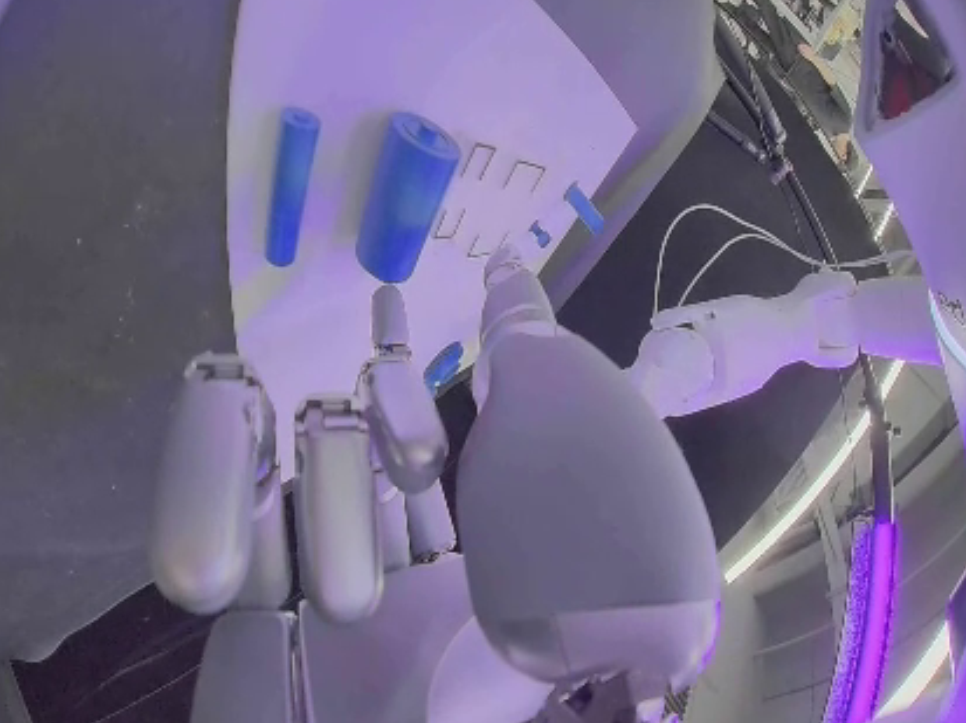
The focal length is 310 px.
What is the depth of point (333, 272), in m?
0.160
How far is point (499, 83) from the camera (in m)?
0.138
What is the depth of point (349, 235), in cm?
15.0
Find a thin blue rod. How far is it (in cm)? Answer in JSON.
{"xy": [291, 181], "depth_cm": 9.1}
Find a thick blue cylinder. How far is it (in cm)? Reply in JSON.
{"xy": [405, 195], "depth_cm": 12.0}
